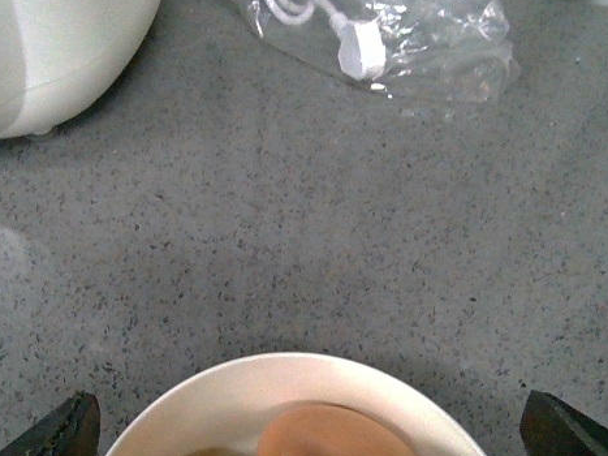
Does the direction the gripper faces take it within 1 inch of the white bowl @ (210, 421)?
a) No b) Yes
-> a
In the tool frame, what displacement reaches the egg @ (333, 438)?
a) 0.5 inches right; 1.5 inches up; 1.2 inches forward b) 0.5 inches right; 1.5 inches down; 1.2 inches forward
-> b
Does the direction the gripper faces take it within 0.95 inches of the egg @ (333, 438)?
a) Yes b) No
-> b
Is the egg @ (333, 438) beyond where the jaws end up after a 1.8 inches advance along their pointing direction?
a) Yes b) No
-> b
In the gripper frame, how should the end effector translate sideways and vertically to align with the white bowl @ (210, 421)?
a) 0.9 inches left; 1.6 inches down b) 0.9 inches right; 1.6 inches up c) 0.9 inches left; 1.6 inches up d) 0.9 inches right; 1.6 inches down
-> a
